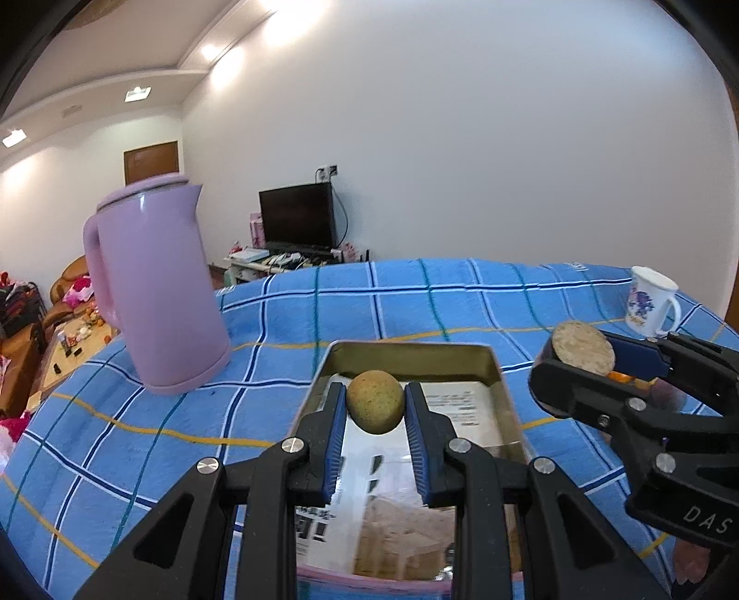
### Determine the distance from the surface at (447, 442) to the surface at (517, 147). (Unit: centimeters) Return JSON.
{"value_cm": 145.1}

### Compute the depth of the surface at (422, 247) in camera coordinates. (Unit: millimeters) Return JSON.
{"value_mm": 1577}

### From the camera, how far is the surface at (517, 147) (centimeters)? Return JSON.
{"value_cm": 104.7}

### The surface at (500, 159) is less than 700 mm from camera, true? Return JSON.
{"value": false}

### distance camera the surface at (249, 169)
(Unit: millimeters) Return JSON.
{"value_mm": 2201}

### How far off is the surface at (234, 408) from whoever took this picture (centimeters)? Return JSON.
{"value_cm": 23.5}

